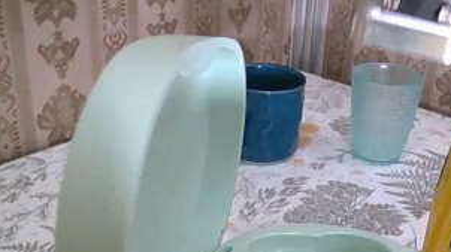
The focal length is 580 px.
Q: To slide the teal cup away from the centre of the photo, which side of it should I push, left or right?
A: left
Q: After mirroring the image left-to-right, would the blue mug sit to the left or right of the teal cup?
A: right
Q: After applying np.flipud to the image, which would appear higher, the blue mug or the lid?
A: the lid
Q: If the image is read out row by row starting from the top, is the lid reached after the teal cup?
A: yes
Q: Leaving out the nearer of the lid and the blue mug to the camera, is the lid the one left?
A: no
